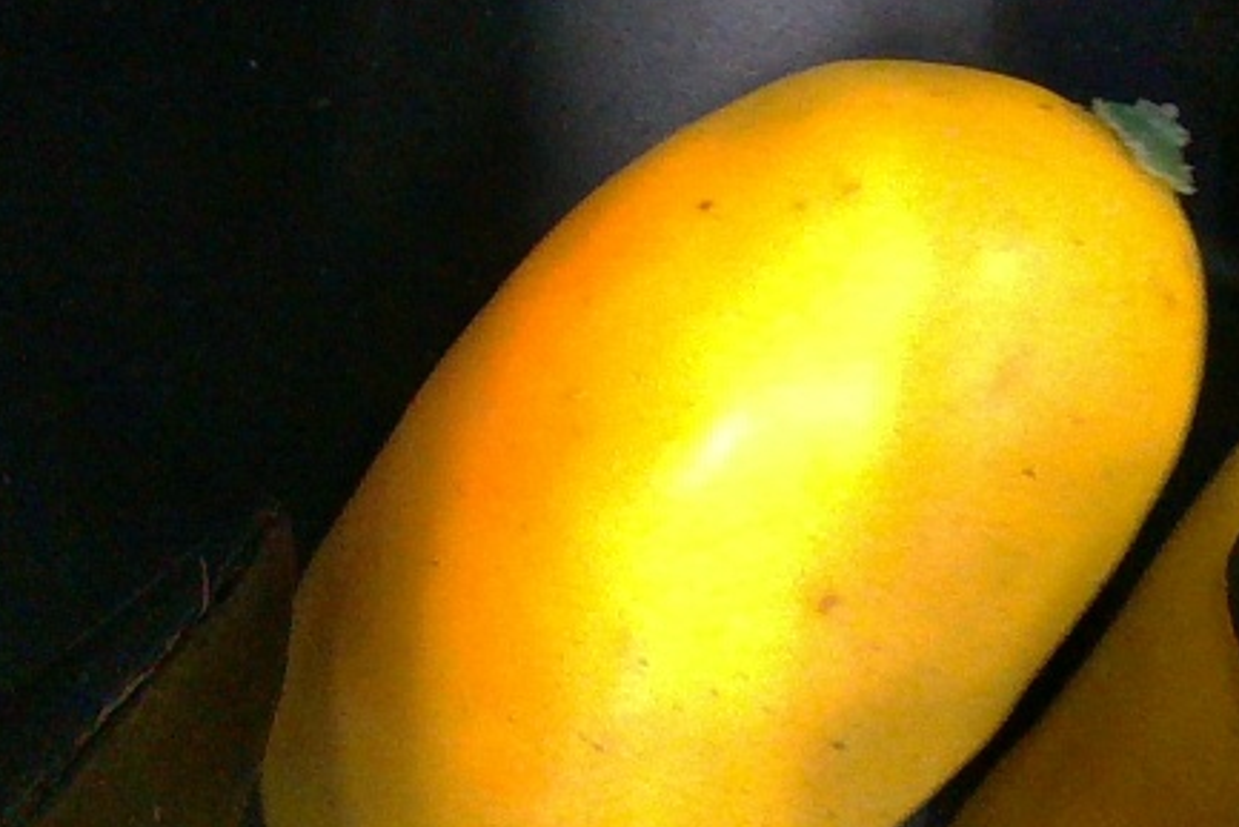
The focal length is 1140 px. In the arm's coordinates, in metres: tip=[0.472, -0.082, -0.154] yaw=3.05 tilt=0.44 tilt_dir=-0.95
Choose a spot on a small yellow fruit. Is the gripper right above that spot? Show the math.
Small yellow fruit: at (759, 493)
Where the gripper would land: (757, 549)
Gap right in the image: about 0.003 m
Gap up in the image: about 0.011 m
Image right, in the arm's axes = (cos(yaw), sin(yaw)) = (cos(3.05), sin(3.05)) = (-0.996, 0.091)
Image up, in the arm's axes = (-sin(yaw), cos(yaw)) = (-0.091, -0.996)
Move = gap right * image right + gap up * image up = 0.003 * (-0.996, 0.091) + 0.011 * (-0.091, -0.996) = (-0.004, -0.011) m
Goal = tip + move = (0.472, -0.082) + (-0.004, -0.011) = (0.468, -0.093) m
Length of the move = sqrt((-0.004)^2 + (-0.011)^2) = 0.012 m
Lined up (within 0.02 m)? 0.012 < 0.02, so yes
